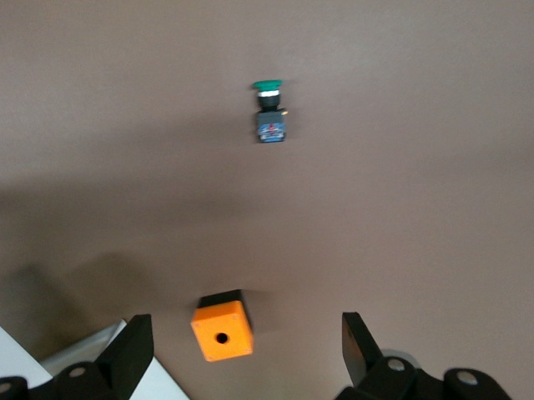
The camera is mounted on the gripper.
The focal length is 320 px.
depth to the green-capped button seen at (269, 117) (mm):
419
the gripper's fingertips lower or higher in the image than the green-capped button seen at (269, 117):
lower
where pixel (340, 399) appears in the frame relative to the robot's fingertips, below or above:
below
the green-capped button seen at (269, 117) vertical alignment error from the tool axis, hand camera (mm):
139 up
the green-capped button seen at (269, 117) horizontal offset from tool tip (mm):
15 to the right
